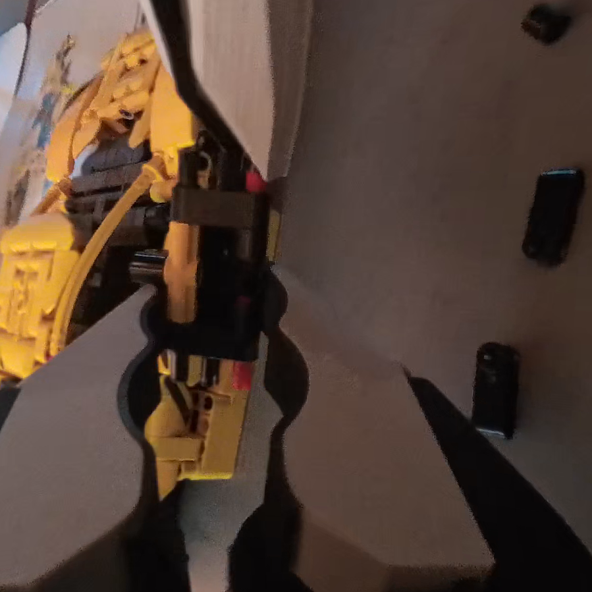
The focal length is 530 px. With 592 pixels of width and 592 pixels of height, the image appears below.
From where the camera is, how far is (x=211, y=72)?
0.316 feet

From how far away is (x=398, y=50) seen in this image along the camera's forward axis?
185 mm

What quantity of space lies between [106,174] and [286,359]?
14.2 cm

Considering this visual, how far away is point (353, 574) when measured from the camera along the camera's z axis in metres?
0.07

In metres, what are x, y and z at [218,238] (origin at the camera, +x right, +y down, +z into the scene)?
(-0.019, -0.014, 0.126)

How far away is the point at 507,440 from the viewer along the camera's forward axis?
139mm

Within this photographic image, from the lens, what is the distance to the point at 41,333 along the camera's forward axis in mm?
171

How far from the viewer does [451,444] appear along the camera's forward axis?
85mm

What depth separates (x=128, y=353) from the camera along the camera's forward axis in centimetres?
9.7

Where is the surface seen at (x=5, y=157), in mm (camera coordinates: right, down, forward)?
(-232, -110, 399)

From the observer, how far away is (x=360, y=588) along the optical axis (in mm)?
65

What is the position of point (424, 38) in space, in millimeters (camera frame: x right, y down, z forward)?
(38, -80, 180)

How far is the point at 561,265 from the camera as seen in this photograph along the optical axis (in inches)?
5.51
